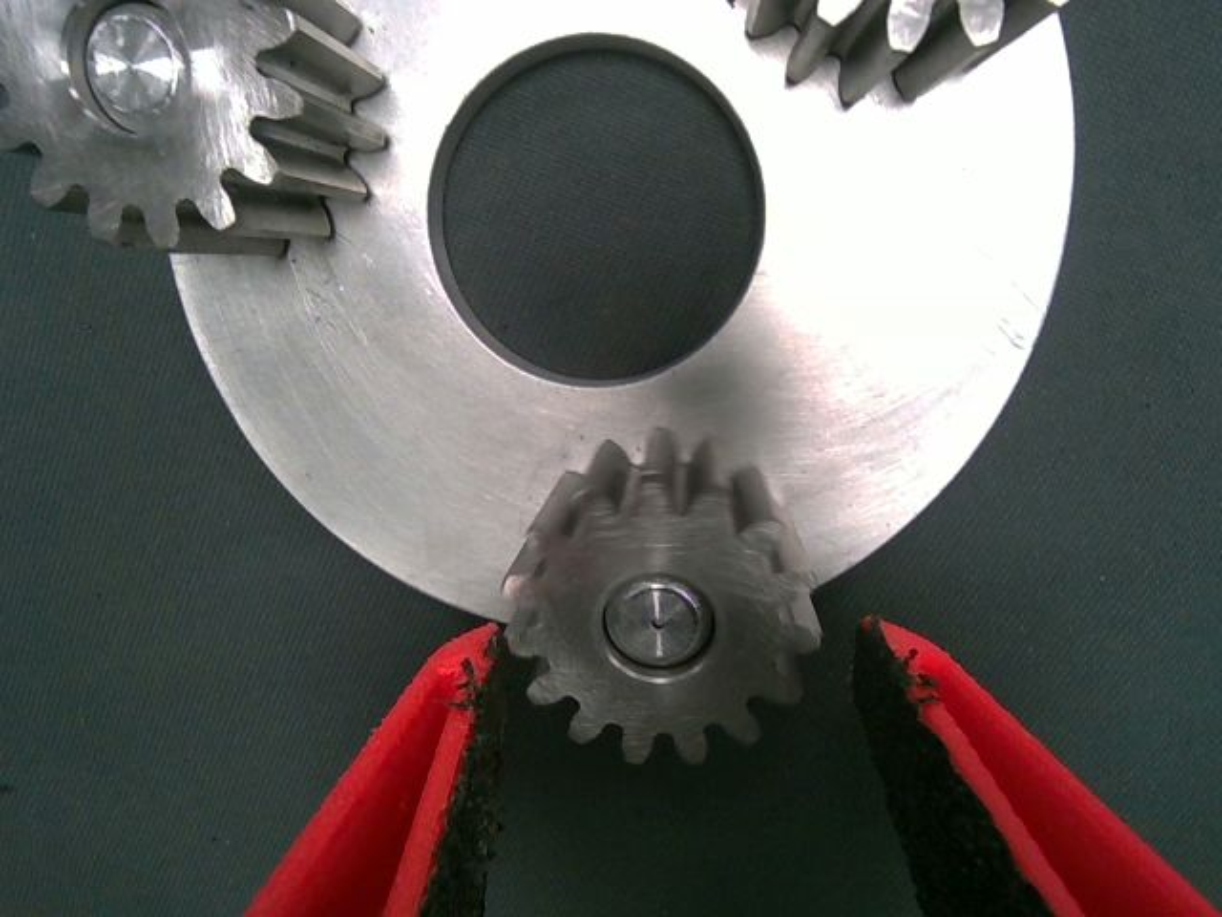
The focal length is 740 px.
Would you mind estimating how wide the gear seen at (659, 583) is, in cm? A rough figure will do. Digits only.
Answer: 4
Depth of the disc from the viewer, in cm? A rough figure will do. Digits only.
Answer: 11
